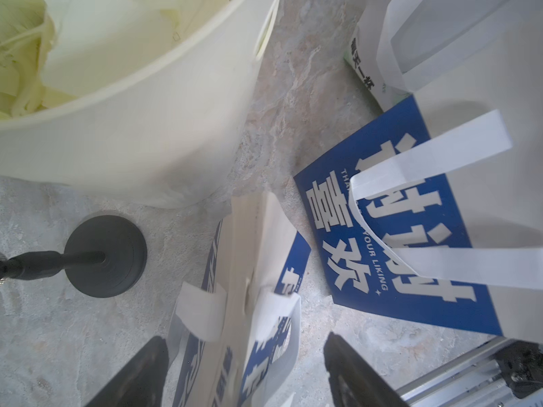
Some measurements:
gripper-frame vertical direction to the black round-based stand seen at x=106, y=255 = down
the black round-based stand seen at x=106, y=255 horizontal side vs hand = left
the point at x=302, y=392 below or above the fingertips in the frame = below
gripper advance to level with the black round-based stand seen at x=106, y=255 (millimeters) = 199
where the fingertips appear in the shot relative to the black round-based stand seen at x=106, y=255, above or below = below
